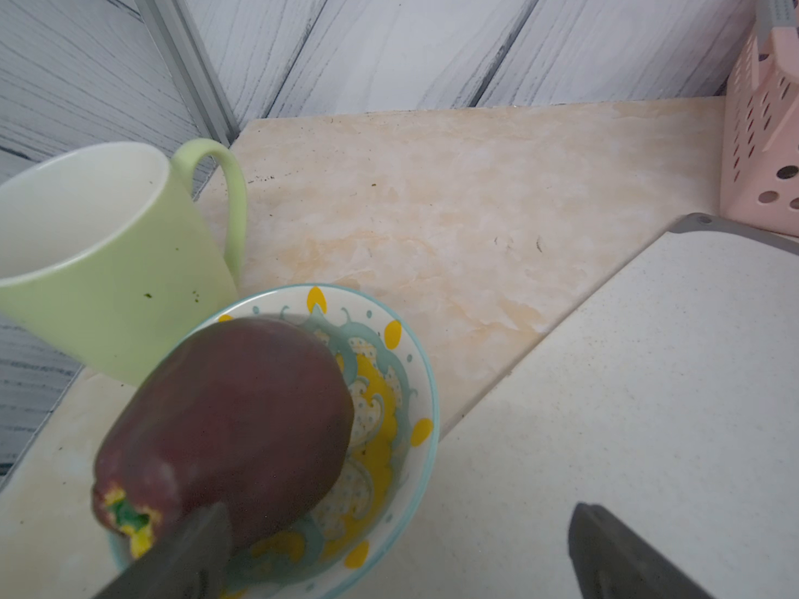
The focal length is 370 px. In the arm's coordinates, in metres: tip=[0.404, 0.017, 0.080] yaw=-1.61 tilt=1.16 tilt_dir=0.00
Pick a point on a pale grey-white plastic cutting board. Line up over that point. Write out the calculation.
Pale grey-white plastic cutting board: at (700, 407)
Where the gripper would land: (388, 521)
Error right in the picture ≈ 0.136 m
Error up in the picture ≈ 0.046 m
Picture right, in the arm's axes = (cos(yaw), sin(yaw)) = (cos(-1.61), sin(-1.61)) = (-0.039, -0.999)
Picture up, in the arm's axes = (-sin(yaw), cos(yaw)) = (0.999, -0.039)
Move = error right × picture right + error up × picture up = 0.136 × (-0.039, -0.999) + 0.046 × (0.999, -0.039) = (0.041, -0.138) m
Goal = tip + move = (0.404, 0.017) + (0.041, -0.138) = (0.445, -0.121) m
Distance to move = √(0.041² + (-0.138)²) = 0.144 m
Already lined up (within 0.02 m)? 0.144 ≥ 0.02, so no
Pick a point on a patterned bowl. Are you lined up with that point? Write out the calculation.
Patterned bowl: at (311, 559)
Where the gripper would land: (388, 521)
Error right in the picture ≈ -0.029 m
Error up in the picture ≈ -0.006 m
Picture right, in the arm's axes = (cos(yaw), sin(yaw)) = (cos(-1.61), sin(-1.61)) = (-0.039, -0.999)
Picture up, in the arm's axes = (-sin(yaw), cos(yaw)) = (0.999, -0.039)
Move = error right × picture right + error up × picture up = -0.029 × (-0.039, -0.999) + (-0.006) × (0.999, -0.039) = (-0.005, 0.029) m
Goal = tip + move = (0.404, 0.017) + (-0.005, 0.029) = (0.399, 0.046) m
Distance to move = √((-0.005)² + 0.029²) = 0.029 m
Lined up (within 0.02 m)? 0.029 ≥ 0.02, so no
